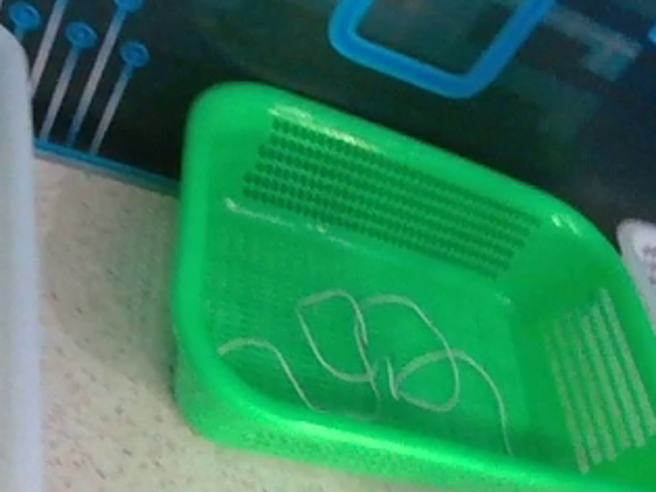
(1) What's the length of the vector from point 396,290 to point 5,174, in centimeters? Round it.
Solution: Roughly 33 centimeters in a straight line.
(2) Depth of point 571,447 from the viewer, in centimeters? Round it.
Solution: It's roughly 62 centimeters from the lens.
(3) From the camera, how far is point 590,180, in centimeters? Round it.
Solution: Its depth is about 69 centimeters.
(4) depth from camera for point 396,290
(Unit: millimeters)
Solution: Approximately 646 millimeters.
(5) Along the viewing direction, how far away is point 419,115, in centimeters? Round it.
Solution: It's 61 centimeters away.
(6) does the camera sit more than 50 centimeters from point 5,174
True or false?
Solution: False.
